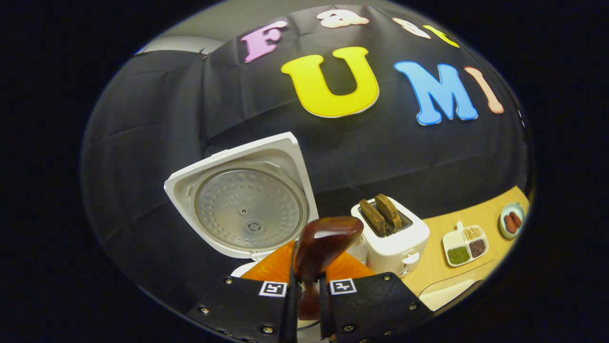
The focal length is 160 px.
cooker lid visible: 1
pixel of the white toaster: 392,233
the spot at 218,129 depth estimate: 56.1 cm
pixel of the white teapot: white teapot not found
